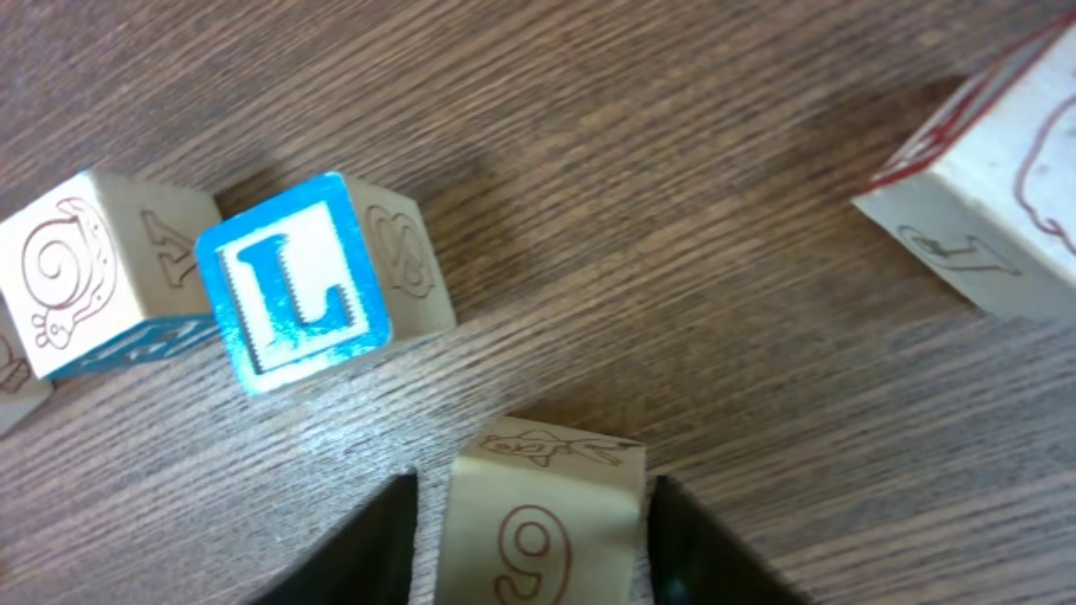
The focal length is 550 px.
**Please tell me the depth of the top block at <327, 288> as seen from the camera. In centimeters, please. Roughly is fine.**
Maybe 9 centimeters.

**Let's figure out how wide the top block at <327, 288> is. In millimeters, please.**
roughly 41 millimeters

